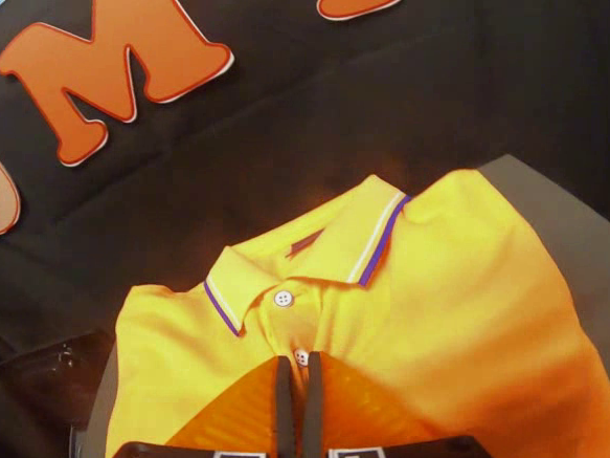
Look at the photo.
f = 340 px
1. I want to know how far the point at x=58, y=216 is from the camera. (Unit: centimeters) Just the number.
59.3
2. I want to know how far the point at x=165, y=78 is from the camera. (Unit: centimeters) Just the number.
47.4
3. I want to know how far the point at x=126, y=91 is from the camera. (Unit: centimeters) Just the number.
47.4
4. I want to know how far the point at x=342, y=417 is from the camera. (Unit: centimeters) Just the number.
9.6
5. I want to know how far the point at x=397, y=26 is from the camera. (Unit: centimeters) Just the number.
47.2
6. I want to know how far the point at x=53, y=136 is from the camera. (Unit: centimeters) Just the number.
49.0
